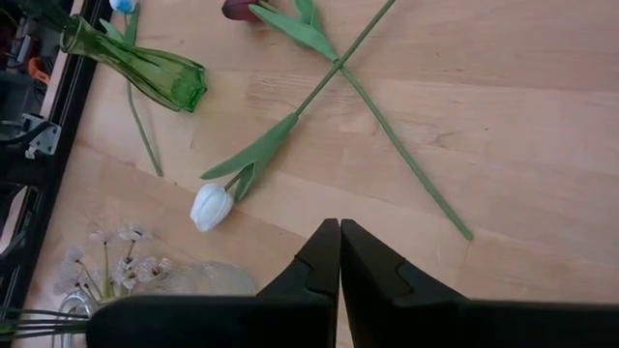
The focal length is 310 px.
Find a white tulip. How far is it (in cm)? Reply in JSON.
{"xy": [214, 202], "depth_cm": 28.7}
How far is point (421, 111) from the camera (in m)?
0.230
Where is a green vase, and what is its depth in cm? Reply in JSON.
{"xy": [162, 72], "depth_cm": 32.8}
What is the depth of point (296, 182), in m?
0.277
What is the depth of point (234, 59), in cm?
34.7
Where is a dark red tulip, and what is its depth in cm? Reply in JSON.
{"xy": [242, 14], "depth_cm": 31.9}
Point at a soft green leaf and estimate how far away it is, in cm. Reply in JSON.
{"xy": [256, 154], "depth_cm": 27.9}
